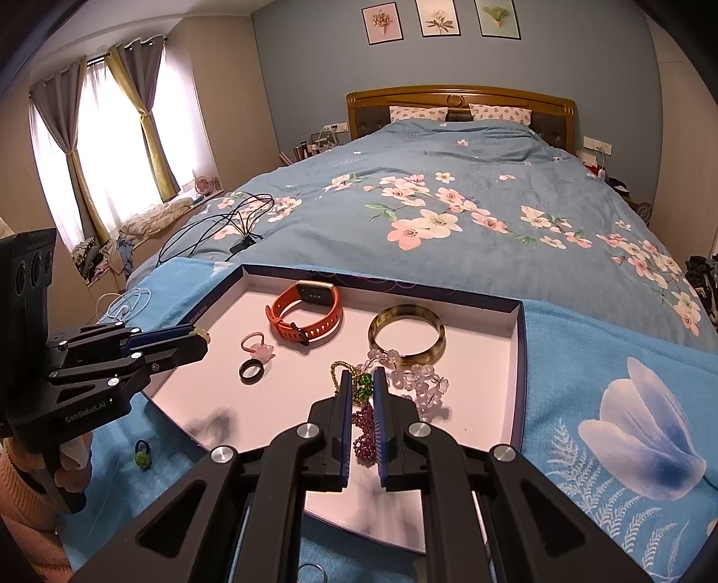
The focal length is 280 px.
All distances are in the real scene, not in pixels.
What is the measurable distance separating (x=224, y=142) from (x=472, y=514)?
8.927ft

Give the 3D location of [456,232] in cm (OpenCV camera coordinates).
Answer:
(17.3, -14.2, 46.2)

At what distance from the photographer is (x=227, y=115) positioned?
1807 mm

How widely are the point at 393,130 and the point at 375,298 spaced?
1.791 metres

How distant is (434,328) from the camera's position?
0.740 ft

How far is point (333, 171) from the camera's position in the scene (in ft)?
3.147

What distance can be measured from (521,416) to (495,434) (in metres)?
0.029

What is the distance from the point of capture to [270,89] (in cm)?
202.0

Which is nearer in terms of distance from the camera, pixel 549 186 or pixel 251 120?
pixel 549 186

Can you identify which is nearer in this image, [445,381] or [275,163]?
[445,381]

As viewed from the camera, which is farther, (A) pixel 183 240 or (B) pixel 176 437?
(A) pixel 183 240

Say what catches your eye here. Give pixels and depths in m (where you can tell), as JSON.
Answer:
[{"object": "orange watch", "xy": [306, 314], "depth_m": 0.263}, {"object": "brown bangle", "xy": [405, 334]}, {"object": "pink ring", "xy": [258, 346]}, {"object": "clear bead bracelet", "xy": [418, 371]}, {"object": "green-and-black ring", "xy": [143, 456]}, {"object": "shallow white tray", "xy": [475, 309], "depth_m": 0.213}]

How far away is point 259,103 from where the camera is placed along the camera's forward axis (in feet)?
6.698

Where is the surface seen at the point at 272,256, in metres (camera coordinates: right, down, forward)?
(-0.169, -0.104, 0.506)

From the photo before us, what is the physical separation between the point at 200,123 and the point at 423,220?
93.35 inches

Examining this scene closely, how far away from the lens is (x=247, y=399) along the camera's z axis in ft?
0.647

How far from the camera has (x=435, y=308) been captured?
0.228 m

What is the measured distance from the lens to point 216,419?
0.606 ft
